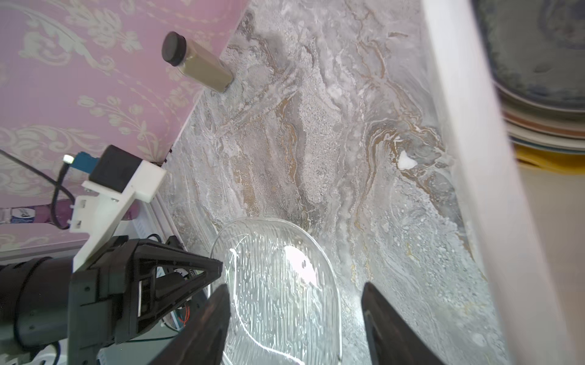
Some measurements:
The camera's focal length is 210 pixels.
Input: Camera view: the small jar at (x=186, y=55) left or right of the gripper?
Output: left
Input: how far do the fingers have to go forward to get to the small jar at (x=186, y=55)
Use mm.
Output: 295
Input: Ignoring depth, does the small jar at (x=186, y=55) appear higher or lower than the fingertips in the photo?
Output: higher
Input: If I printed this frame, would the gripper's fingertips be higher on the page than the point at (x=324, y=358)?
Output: yes
